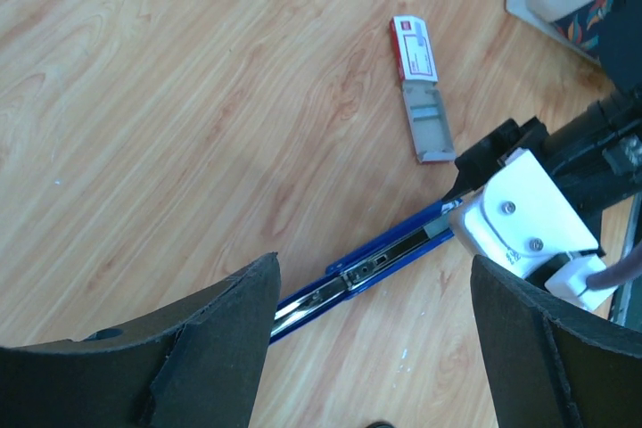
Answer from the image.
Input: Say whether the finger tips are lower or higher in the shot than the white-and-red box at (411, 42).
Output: lower
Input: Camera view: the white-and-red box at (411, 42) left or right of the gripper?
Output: right
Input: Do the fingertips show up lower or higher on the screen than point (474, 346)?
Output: higher
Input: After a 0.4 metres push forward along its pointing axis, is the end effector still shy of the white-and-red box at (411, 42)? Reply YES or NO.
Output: NO
